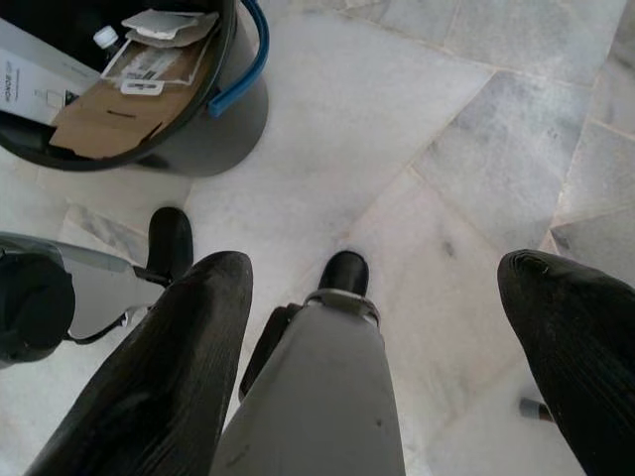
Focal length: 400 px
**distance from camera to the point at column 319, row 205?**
About 24.9 inches.

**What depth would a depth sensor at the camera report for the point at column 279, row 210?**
About 25.3 inches.

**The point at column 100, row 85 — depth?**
About 19.5 inches.

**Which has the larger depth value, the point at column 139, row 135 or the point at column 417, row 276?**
The point at column 417, row 276.

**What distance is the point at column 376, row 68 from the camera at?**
About 24.0 inches.

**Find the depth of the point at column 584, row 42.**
About 22.4 inches.

